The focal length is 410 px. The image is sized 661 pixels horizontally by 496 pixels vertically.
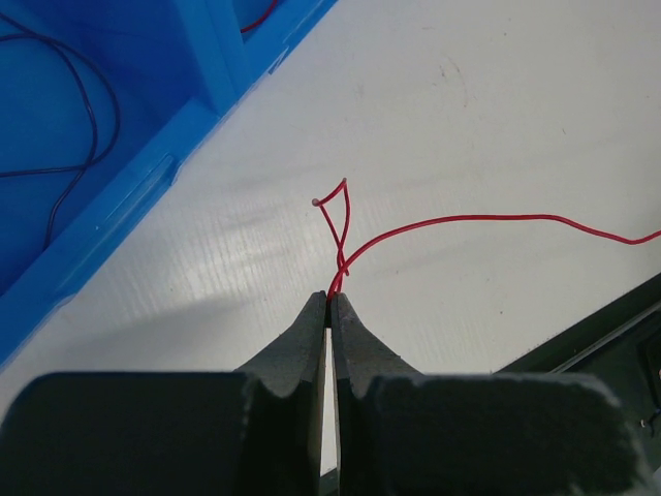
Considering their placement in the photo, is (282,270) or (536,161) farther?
(536,161)

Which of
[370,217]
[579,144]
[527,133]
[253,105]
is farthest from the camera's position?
[579,144]

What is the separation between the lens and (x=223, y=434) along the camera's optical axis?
0.031 m

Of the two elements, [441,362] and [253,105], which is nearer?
[253,105]

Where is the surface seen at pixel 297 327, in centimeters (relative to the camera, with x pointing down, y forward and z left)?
(1.9, 10.7, 0.9)

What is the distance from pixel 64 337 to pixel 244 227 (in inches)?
4.13

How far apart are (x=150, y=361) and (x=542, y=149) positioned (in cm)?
34.7

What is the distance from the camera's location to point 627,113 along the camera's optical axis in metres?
0.414

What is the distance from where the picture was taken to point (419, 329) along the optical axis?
0.285m

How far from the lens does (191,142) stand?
171mm

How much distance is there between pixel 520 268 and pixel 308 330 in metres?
0.279

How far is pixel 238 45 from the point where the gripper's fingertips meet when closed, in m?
0.109

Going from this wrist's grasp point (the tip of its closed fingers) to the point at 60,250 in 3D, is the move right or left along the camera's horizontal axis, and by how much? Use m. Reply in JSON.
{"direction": "left", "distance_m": 0.100}

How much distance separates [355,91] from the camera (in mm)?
274

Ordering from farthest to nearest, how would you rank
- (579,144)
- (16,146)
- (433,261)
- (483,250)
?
(579,144) > (483,250) > (433,261) > (16,146)

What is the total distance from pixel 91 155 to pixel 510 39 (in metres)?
0.337

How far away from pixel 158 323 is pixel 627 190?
17.56 inches

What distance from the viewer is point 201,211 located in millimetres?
226

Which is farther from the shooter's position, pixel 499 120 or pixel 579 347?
pixel 579 347

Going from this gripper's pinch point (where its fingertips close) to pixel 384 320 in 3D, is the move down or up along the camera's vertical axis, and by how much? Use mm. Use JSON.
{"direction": "down", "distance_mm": 28}

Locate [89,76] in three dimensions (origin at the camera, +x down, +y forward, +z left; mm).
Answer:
(-89, 202, 123)

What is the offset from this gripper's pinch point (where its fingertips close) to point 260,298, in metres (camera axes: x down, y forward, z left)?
(0.008, 0.088, 0.041)

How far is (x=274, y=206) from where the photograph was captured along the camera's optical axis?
245 millimetres

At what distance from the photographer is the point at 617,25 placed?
16.36 inches

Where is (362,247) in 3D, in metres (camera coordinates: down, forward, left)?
(-0.005, 0.267, -0.019)

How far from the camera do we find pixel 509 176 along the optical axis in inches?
13.12

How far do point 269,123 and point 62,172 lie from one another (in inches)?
4.44
